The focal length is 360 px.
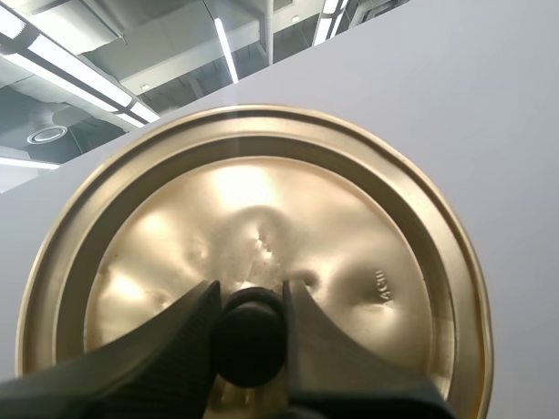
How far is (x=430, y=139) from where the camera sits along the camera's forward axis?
0.293 meters

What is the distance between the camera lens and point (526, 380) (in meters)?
0.237

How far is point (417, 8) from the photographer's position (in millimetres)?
337

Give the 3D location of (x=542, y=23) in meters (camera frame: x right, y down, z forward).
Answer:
(0.243, -0.173, 0.319)

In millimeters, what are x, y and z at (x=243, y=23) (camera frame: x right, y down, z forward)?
(-238, -1219, 2304)

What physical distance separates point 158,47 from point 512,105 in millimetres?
2303

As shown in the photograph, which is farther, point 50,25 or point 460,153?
point 50,25

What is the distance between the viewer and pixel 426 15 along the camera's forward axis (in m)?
0.333

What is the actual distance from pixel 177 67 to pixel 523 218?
2557mm

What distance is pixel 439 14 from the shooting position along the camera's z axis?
13.08 inches

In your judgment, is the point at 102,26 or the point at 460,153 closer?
the point at 460,153

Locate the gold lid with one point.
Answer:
(267, 221)

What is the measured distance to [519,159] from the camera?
280mm

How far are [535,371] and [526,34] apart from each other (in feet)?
0.948

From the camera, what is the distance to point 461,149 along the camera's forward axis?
28.8 centimetres

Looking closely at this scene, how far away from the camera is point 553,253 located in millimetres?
256

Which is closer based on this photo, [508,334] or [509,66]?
[508,334]

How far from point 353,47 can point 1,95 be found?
7.032 ft
